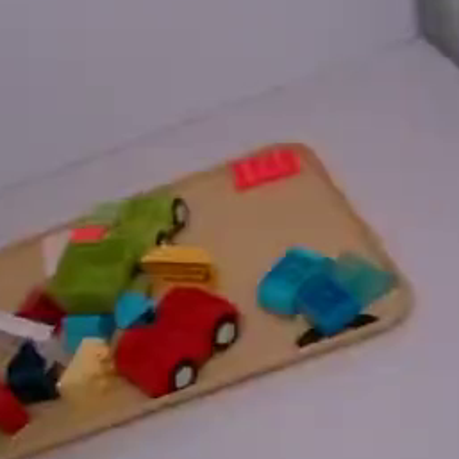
In this picture, the green vehicle is positioned, with respect to the red car, to the left.
Sliding the green vehicle over to the red car would move it in the image in this vertical direction: down.
